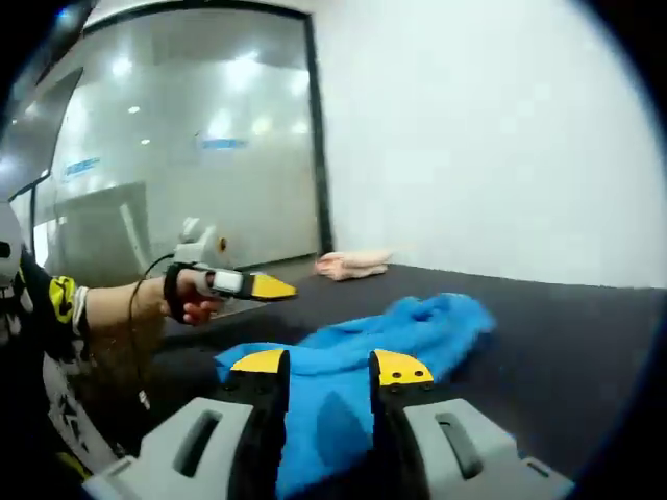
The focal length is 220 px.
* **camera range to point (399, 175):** 64.9 cm
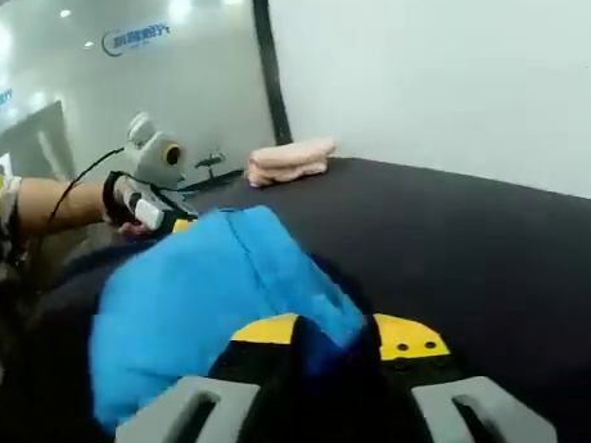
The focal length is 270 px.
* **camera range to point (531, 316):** 11.0 cm
